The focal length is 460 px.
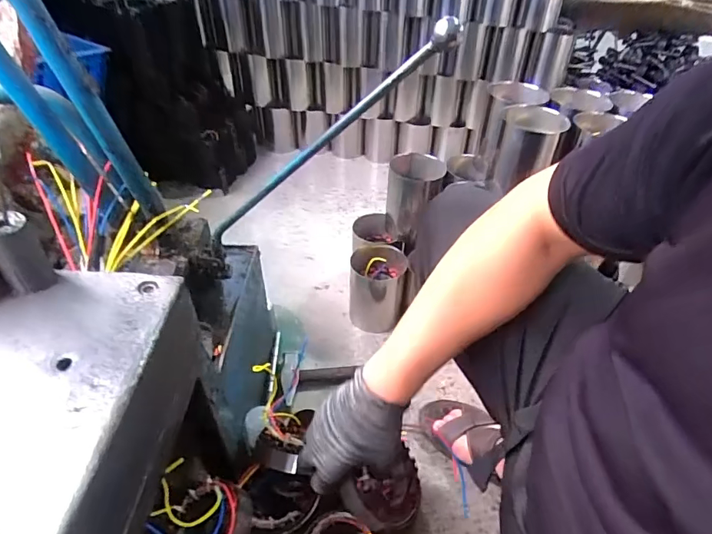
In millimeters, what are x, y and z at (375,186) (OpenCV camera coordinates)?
(70, -262, 1507)

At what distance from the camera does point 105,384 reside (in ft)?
1.33

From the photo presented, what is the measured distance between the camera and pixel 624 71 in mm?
1643

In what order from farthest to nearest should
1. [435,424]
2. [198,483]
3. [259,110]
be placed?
[259,110] → [435,424] → [198,483]

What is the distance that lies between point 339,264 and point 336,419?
2.358 feet

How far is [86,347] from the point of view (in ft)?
1.41

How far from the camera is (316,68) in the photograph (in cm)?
147.2

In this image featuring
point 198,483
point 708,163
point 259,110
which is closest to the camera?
point 708,163

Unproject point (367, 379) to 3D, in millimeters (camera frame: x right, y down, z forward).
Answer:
(14, 121, 489)

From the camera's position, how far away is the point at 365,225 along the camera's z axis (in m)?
1.12

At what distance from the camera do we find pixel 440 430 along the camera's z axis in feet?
2.62

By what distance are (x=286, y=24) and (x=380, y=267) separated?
0.81 metres

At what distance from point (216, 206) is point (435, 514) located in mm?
1066

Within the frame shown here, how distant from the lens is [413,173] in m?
1.00

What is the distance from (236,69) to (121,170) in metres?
1.10

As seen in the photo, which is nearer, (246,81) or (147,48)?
(147,48)

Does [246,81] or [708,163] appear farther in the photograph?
[246,81]

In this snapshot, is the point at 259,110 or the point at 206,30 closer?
the point at 206,30

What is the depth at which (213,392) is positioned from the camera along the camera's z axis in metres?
0.63

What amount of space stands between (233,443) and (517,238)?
1.703 feet

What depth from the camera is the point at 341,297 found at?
43.77 inches

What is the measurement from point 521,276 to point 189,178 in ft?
4.07

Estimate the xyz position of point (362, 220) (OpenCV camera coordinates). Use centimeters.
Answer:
(1.9, -11.0, 111.1)
